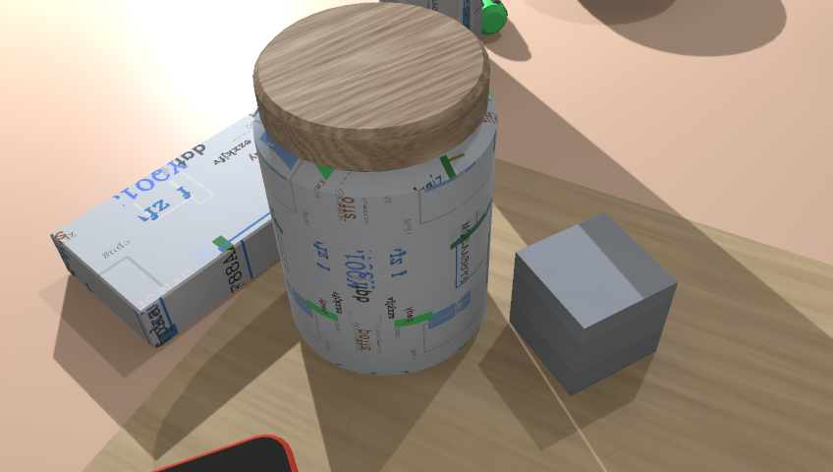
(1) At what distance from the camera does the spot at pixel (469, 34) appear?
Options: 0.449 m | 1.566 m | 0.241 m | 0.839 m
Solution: 0.241 m
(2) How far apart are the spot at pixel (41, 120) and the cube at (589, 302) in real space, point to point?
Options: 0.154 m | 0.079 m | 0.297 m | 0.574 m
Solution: 0.297 m
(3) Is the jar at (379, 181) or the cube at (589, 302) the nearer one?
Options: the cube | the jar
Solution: the jar
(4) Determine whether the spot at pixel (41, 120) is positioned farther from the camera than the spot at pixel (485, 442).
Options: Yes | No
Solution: Yes
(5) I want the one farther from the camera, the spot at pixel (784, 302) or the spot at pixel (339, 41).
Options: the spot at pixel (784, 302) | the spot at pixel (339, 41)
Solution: the spot at pixel (784, 302)
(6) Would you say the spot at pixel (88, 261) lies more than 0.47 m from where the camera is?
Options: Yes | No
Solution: No
